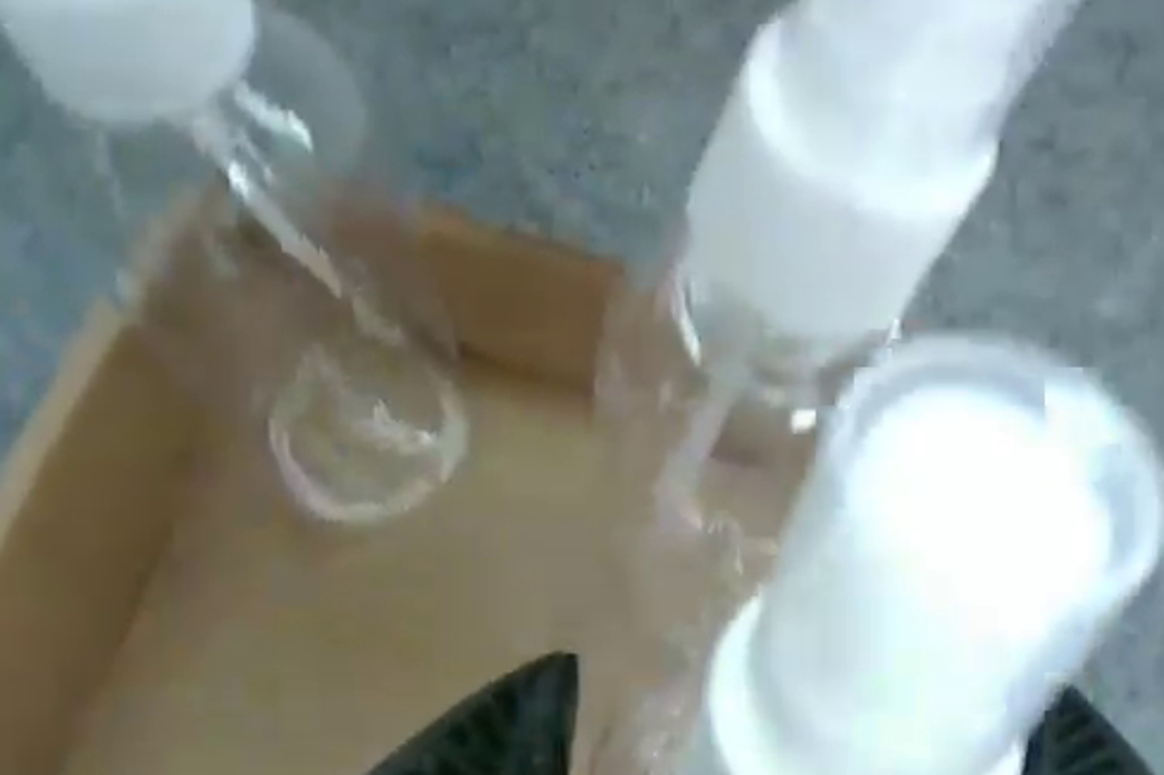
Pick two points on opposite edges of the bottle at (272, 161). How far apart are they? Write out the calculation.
Physical span ≈ 3.0 cm
Opposite edges: (137, 231), (366, 114)
Apparent span = √((366 - 137)² + (231 - 114)²) = 257 px
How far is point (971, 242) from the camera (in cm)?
22.8
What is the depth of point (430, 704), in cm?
19.0
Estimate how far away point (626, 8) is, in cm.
24.5
